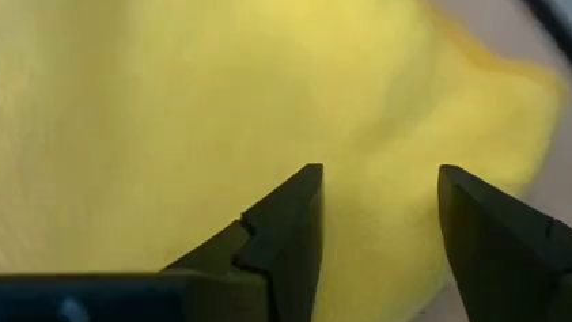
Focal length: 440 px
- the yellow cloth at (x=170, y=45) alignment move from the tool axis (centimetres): left 6.2; up 2.7
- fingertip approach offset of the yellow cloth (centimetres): 3.3
